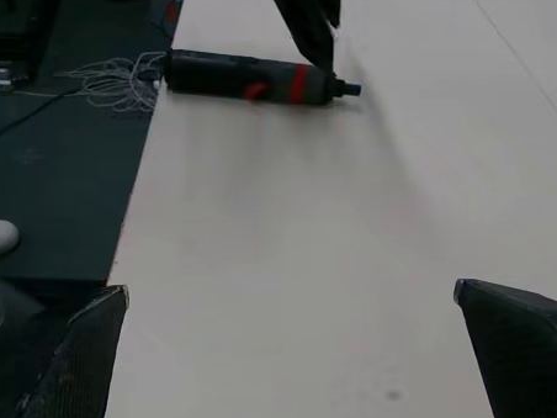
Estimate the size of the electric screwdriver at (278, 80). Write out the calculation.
Real size ~ 17.7 cm
Endpoints: (165, 69), (359, 89)
Size in the image = sqrt((359 - 165)**2 + (89 - 69)**2) = 195 px
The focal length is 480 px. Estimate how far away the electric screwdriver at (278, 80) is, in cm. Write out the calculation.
Depth = focal length * real size / size in the image = 480 * 17.7 / 195 = 43.6 cm
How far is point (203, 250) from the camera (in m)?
0.315
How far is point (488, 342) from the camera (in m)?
0.089
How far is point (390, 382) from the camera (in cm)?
26.2
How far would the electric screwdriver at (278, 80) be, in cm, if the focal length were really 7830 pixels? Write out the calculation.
Depth = focal length * real size / size in the image = 7830 * 17.7 / 195 = 710.7 cm
